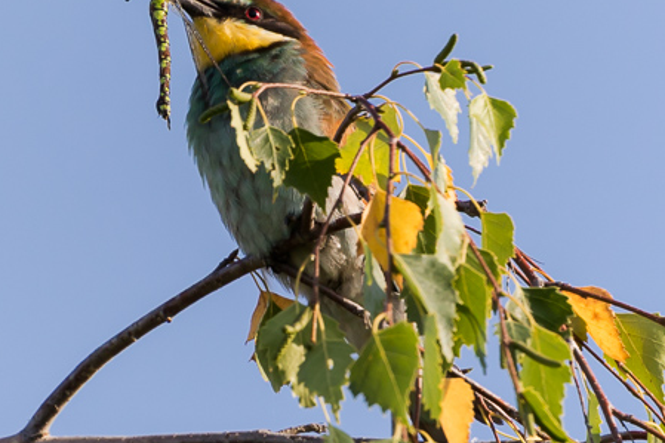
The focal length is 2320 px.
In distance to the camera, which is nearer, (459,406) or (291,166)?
(459,406)

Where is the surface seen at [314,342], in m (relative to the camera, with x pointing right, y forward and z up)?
(-0.03, 3.44, -0.18)

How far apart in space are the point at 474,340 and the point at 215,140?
17.3 feet

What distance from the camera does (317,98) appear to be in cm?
818

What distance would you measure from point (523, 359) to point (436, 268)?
369 mm

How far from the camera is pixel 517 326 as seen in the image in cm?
322

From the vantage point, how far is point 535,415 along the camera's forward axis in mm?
3289

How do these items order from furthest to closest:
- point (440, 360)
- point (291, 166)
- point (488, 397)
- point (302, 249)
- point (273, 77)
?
1. point (273, 77)
2. point (302, 249)
3. point (488, 397)
4. point (291, 166)
5. point (440, 360)

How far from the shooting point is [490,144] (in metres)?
3.92

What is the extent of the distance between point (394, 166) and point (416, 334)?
497 millimetres

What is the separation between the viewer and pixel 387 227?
3.16m

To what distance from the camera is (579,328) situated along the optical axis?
12.5 feet

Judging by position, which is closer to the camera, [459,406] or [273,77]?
[459,406]

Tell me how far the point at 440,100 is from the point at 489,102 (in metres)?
0.09

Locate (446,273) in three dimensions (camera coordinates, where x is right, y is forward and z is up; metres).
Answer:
(0.15, 2.98, -0.07)

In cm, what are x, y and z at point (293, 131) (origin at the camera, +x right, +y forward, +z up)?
(-7, 398, 15)

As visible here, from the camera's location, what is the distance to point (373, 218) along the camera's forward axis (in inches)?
129

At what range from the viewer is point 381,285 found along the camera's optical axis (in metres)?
3.19

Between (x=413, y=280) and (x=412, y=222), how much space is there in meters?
0.35

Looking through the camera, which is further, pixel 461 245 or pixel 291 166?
pixel 291 166

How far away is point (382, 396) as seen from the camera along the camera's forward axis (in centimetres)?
284

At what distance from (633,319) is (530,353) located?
2.93ft

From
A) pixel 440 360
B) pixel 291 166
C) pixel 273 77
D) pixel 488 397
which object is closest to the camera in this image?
pixel 440 360
